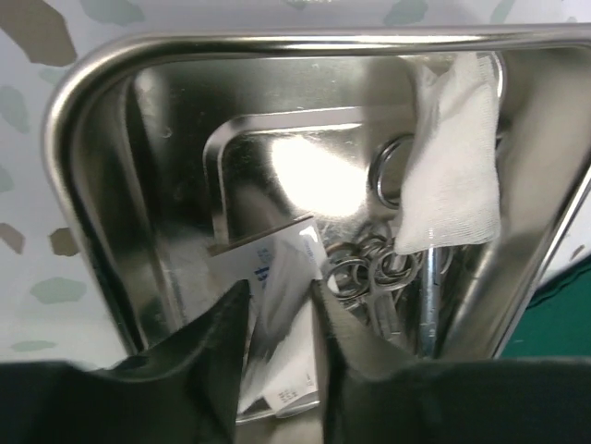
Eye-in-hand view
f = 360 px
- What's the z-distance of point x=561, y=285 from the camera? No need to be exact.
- Somewhere near 23 cm.
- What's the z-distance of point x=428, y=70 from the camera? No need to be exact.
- Somewhere near 12 cm.
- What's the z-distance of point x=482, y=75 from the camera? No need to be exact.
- Somewhere near 13 cm.
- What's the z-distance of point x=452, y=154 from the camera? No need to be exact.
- Somewhere near 13 cm.
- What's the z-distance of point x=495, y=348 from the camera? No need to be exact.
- Somewhere near 17 cm.
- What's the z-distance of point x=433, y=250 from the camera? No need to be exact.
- Somewhere near 17 cm.
